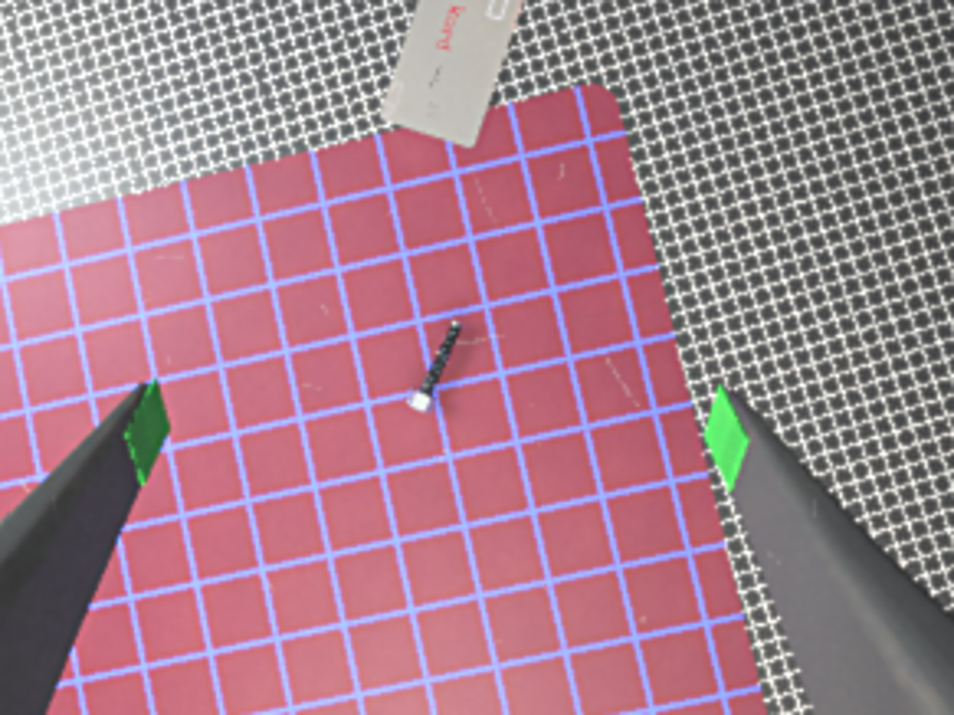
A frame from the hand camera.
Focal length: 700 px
**Looking down the gripper's axis, how far ahead of the tips is the card at pixel (x=450, y=57)? A rough figure will do. Reply in plain English.**
In the gripper's forward direction, the gap from the tips to the card at pixel (x=450, y=57) measures 11 inches.

**Looking down the gripper's axis, how far ahead of the tips is the bolt at pixel (x=434, y=375)? A rough figure will do. Reply in plain English.**
In the gripper's forward direction, the gap from the tips to the bolt at pixel (x=434, y=375) measures 7 inches.

**Looking down the gripper's axis, how far ahead of the tips is the spot at (x=375, y=47)? A rough figure will do. Reply in plain English.**
In the gripper's forward direction, the gap from the tips to the spot at (x=375, y=47) measures 12 inches.

**Test item: indicate whether the spot at (x=375, y=47) is located left or right of the gripper. Reply in plain English.**
In this image, the spot at (x=375, y=47) sits on the gripper's left.

